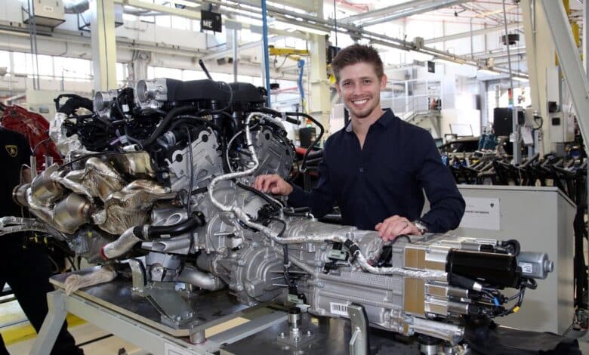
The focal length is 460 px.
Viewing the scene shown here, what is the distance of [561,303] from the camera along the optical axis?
279 cm

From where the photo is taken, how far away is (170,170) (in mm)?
1688

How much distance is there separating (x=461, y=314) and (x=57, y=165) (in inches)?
74.4

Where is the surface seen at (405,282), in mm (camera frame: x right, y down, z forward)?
(292, 276, 1215)

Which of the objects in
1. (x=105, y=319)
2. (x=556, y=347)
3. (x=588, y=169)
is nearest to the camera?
(x=556, y=347)

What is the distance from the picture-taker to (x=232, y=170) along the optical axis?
6.09 feet

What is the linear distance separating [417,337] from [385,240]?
305mm

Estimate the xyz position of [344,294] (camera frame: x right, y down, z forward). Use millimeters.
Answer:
(148, 343, 1354)

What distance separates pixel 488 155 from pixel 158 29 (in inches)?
283

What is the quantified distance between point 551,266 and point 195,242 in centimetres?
118

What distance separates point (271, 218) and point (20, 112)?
287cm

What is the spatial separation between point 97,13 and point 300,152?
2559mm

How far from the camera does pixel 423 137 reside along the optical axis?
5.99 ft

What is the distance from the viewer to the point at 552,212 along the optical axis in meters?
2.79

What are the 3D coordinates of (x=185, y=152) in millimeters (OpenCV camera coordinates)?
(-407, -91, 1717)

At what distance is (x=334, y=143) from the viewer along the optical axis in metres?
2.09

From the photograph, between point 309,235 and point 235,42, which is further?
point 235,42

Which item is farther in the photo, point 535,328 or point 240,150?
point 535,328

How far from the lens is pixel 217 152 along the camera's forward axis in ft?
6.01

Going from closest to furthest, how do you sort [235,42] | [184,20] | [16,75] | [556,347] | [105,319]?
[556,347] → [105,319] → [235,42] → [16,75] → [184,20]

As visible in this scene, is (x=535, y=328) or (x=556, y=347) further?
(x=535, y=328)

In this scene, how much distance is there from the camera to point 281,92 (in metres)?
16.5

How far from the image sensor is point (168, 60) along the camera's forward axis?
1014 cm
